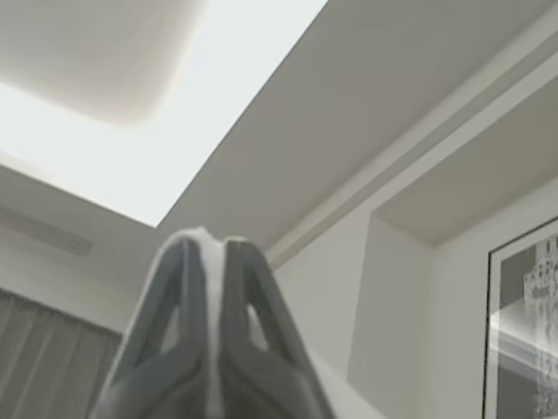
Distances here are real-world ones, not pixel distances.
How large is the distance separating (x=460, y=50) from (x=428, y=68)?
0.116 m

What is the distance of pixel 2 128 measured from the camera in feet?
9.805

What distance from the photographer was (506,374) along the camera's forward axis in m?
1.905

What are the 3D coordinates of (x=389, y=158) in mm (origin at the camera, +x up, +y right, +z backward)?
(175, 377, -2449)

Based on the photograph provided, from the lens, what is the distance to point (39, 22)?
2.450m

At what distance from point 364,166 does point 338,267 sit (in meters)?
0.384

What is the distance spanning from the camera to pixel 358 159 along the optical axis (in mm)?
2592

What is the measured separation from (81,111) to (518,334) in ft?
6.100

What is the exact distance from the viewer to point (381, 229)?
248.1 cm

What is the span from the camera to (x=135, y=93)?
265.8cm

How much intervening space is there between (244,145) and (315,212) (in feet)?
1.397

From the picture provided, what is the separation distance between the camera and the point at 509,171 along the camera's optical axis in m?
2.167

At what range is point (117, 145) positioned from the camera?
9.670 ft

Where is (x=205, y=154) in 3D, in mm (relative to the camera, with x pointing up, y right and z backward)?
(221, -297, -2783)

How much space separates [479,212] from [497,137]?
37.0 centimetres

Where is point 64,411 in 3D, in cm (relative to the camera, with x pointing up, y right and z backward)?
(-104.5, -110.4, -349.7)

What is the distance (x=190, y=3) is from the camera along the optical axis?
7.402ft
